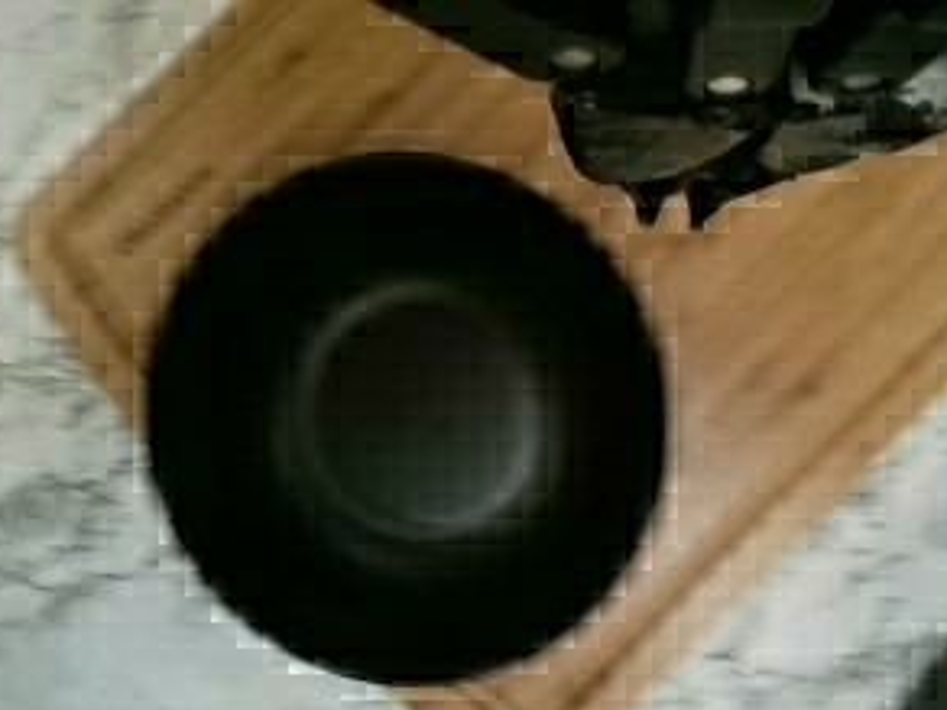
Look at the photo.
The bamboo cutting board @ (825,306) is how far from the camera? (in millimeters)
384 mm
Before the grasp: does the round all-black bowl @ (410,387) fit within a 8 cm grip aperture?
no
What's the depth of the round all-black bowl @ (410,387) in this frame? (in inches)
15.0 in
